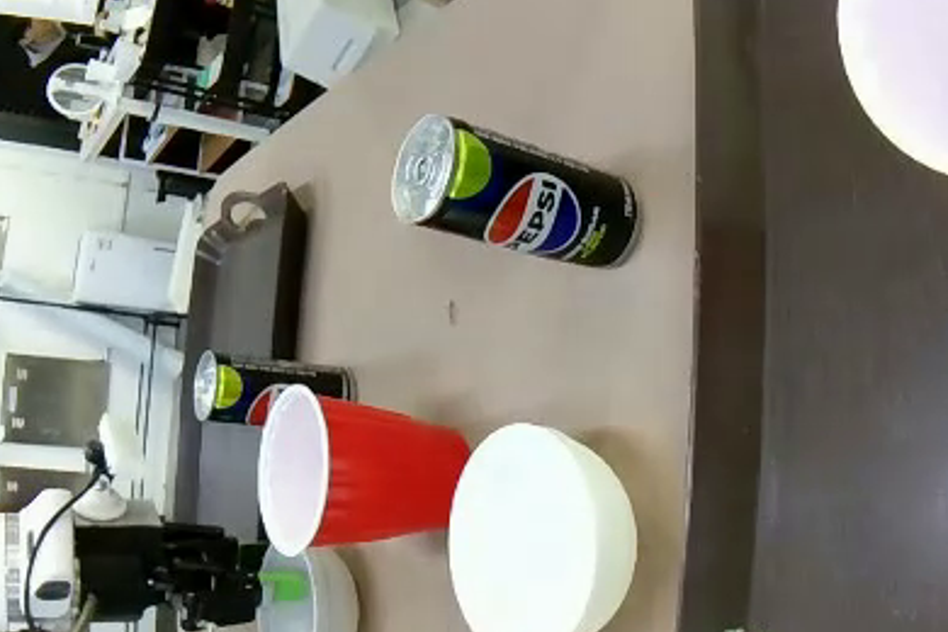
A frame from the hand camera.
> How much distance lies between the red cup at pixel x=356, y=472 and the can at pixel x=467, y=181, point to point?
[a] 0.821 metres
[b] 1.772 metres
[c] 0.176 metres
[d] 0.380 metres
c
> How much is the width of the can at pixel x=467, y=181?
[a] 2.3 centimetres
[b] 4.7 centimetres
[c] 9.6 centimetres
b
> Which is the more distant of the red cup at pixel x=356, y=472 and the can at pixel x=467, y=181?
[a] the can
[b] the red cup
b
